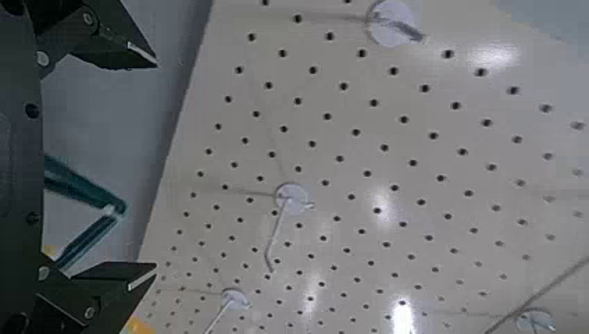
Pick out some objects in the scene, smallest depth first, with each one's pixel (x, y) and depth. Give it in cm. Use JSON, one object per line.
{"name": "white pegboard hook", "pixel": [392, 22], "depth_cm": 22.4}
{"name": "white pegboard", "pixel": [345, 183], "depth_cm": 28.7}
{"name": "white pegboard hook", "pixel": [292, 199], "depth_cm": 30.2}
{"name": "white pegboard hook", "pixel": [234, 298], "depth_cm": 38.0}

